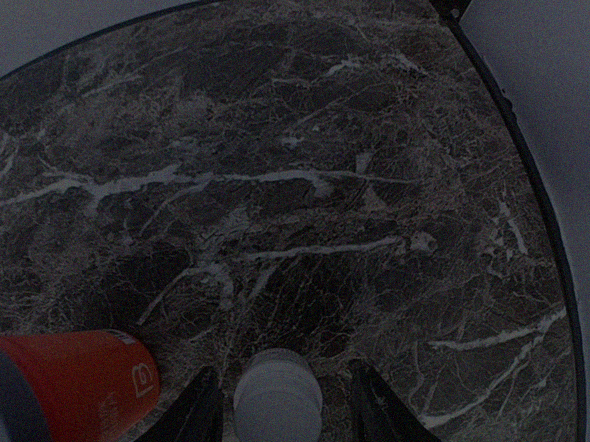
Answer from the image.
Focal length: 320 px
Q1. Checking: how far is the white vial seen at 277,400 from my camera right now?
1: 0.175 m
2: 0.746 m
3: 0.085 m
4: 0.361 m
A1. 3

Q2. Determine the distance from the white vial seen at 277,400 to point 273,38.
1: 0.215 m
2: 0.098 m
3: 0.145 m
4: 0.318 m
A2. 1

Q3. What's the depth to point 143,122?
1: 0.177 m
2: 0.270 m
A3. 1

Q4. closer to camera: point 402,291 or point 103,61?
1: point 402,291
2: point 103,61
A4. 1

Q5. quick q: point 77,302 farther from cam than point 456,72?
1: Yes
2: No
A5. 2

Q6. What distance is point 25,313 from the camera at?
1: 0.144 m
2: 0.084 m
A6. 1

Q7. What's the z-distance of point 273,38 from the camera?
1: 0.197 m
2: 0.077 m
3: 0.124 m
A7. 1

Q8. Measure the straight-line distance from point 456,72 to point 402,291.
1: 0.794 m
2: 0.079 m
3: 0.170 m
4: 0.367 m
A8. 3

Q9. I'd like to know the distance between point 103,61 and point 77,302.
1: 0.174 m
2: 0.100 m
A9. 1

